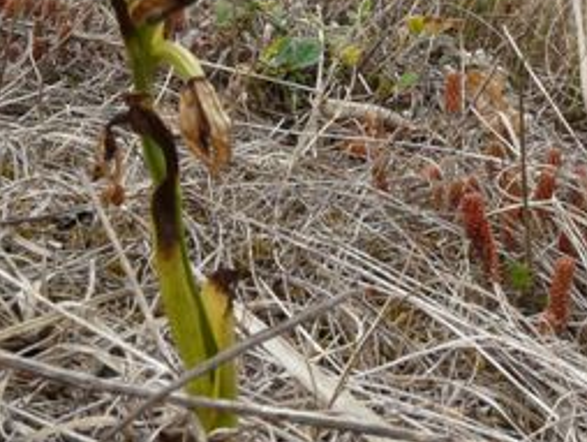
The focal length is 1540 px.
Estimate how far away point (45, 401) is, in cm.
55.9
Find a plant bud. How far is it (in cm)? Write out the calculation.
Location: (204, 123)
Edges: (190, 79), (218, 170)
Size in the image = √((218 − 190)² + (170 − 79)²) = 95 px
True size ≈ 2.7 cm
Distance = focal length × true size ÷ size in the image = 1540 × 2.7 ÷ 95 = 43.8 cm
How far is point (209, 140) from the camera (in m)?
0.435
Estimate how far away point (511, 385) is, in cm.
63.9
